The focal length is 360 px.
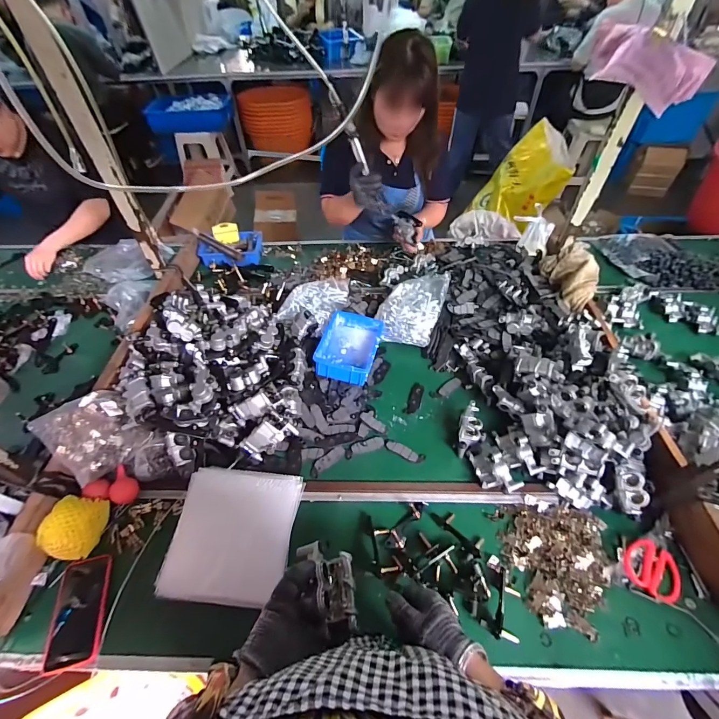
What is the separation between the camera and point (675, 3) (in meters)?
0.644

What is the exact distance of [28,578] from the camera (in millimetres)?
635

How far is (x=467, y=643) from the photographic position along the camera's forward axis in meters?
0.426

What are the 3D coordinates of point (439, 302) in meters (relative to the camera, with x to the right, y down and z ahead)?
(0.217, -0.155, 0.983)

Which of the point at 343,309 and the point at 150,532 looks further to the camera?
the point at 343,309

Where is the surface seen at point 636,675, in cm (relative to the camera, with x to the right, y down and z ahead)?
(42.9, 49.0, 56.3)

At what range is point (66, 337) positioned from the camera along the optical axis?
1.048 metres

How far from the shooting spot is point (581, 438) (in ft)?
2.250

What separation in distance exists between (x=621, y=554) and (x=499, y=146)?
2.524 meters

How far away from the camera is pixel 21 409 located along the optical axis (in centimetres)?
89.8

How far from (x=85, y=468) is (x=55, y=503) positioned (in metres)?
0.072

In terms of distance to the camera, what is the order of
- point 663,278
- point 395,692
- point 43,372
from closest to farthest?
point 395,692 < point 43,372 < point 663,278

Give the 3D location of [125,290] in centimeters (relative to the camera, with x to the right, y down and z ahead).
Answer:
(-69.3, -20.3, 107.4)

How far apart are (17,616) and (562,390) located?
1084 millimetres

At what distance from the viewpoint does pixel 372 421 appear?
2.758 feet

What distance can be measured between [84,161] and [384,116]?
76.9 cm

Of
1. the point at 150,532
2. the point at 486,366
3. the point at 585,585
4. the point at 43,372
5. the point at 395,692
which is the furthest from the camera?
the point at 43,372

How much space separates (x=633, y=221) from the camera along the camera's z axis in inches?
79.53

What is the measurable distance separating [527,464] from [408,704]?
0.582 m

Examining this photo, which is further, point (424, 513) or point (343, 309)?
point (343, 309)

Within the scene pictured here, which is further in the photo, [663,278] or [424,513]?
[663,278]

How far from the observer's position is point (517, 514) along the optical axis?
704 mm

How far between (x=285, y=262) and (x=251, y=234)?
6.36 inches
